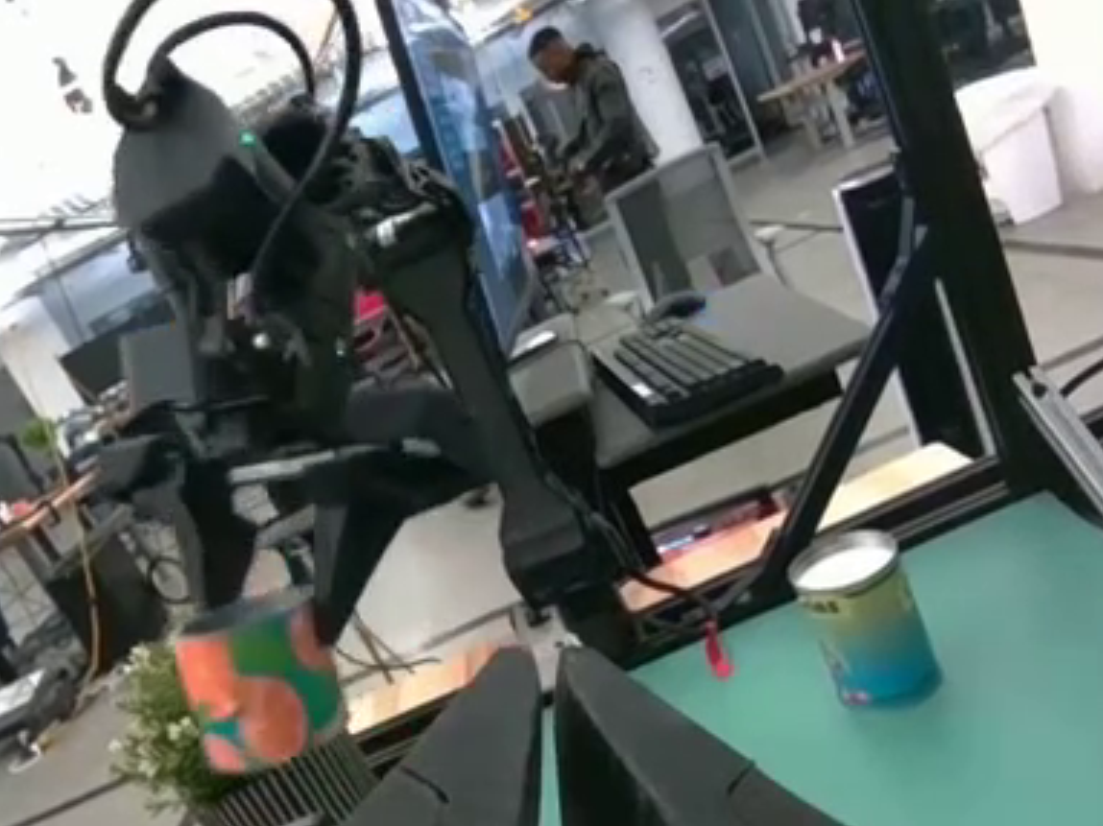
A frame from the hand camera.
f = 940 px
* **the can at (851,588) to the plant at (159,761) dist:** 47 centimeters
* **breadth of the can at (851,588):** 6 centimeters
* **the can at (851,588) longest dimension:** 11 centimeters
